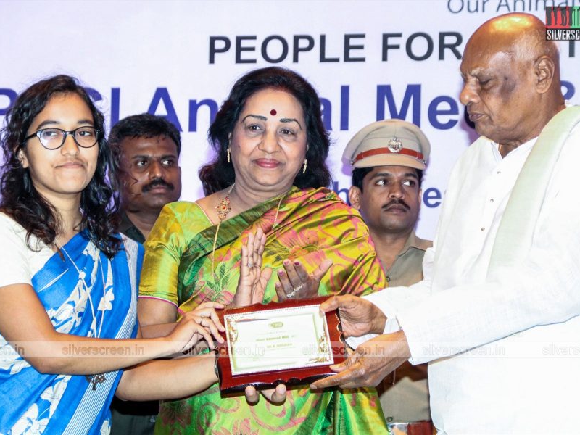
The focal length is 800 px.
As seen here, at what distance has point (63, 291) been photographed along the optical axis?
282cm

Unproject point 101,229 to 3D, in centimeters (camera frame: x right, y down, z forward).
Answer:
(-73, 5, 311)

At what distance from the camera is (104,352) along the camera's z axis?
2734mm

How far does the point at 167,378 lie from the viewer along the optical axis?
3.09 m

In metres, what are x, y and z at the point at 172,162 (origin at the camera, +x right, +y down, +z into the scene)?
(-0.71, -0.33, 4.88)

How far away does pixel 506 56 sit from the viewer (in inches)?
113

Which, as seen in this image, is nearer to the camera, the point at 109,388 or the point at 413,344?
the point at 413,344

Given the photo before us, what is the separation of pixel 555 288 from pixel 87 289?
1609mm

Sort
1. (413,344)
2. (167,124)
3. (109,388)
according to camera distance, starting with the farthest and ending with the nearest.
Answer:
1. (167,124)
2. (109,388)
3. (413,344)

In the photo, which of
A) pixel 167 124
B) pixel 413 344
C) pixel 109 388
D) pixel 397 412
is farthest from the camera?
pixel 167 124

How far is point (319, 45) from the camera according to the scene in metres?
4.97

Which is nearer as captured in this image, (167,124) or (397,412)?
(397,412)

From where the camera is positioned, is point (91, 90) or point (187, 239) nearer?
point (187, 239)

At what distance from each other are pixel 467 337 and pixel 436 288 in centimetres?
49

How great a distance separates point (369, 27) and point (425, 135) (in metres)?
0.79

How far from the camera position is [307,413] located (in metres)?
3.13

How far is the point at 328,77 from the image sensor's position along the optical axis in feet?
16.3

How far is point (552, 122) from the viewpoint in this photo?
268 centimetres

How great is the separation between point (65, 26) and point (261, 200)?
246 cm

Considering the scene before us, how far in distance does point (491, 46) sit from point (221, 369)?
1497 mm

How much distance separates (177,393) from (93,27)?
2994mm

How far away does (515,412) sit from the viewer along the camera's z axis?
2.56m

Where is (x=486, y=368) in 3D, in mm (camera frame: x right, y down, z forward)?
(647, 497, 2643)
